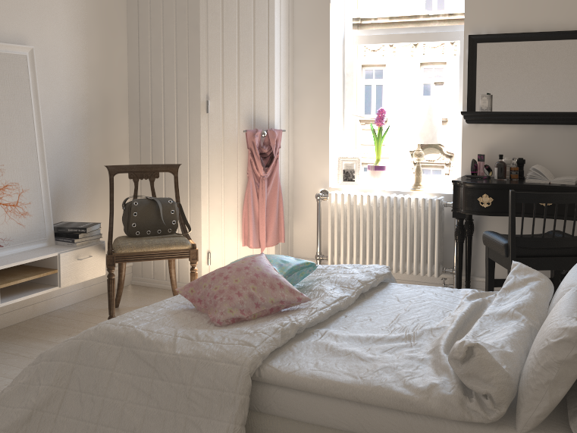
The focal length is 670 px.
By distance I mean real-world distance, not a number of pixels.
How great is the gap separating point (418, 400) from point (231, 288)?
2.73ft

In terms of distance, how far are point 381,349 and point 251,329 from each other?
42 centimetres

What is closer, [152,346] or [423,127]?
[152,346]

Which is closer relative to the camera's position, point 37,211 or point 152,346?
point 152,346

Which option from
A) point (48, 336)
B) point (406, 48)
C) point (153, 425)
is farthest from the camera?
point (406, 48)

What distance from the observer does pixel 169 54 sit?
14.8 feet

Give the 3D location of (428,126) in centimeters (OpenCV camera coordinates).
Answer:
(93, -60, 437)

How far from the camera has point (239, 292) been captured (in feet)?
7.81

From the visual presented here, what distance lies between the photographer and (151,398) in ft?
6.97

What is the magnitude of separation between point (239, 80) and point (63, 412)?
276 centimetres

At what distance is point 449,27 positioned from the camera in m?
4.50

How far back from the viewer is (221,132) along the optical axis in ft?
14.8

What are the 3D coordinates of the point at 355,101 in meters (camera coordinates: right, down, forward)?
(0.49, -0.85, 4.89)

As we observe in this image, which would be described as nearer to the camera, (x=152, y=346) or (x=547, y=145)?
(x=152, y=346)

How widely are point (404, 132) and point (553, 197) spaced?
1.41m

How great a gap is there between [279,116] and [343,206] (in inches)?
30.7

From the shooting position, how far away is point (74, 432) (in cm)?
220

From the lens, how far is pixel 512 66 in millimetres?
4095

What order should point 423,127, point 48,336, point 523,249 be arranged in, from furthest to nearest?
point 423,127 → point 48,336 → point 523,249

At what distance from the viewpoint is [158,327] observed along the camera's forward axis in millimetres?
2310

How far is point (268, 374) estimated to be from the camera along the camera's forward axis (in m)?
2.01

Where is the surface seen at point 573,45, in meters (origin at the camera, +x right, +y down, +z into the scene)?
(1.73, -1.03, 3.91)

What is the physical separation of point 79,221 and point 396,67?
94.5 inches
